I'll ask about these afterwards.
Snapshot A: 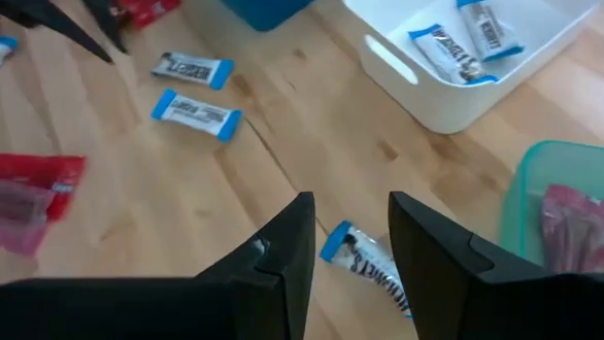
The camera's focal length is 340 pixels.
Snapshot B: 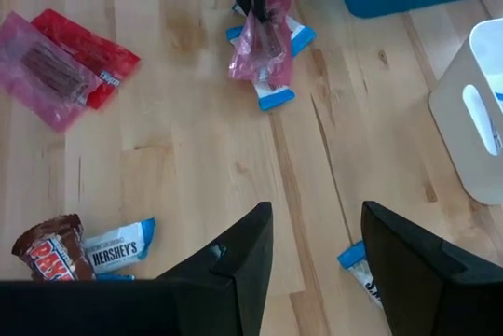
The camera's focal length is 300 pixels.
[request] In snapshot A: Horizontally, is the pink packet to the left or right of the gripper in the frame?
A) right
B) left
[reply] A
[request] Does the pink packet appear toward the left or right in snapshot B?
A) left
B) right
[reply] A
